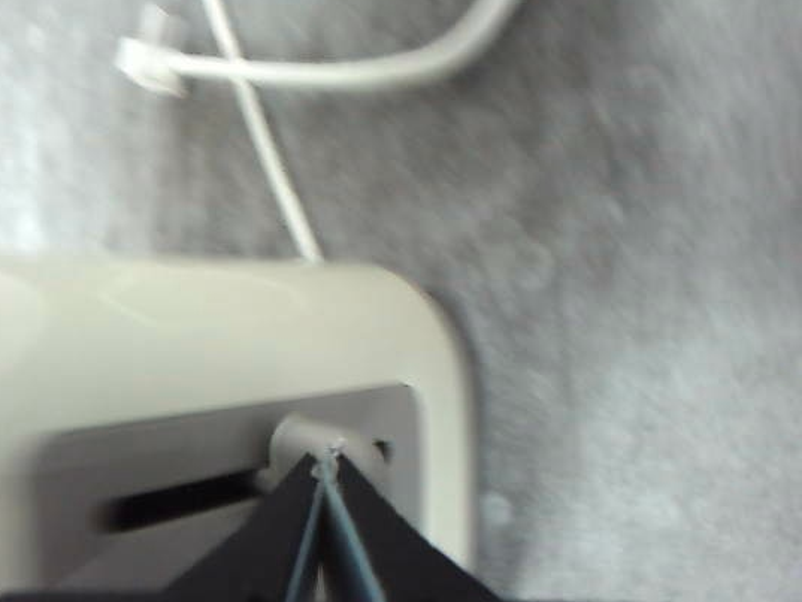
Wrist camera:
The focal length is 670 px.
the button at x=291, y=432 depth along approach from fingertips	0.019 metres
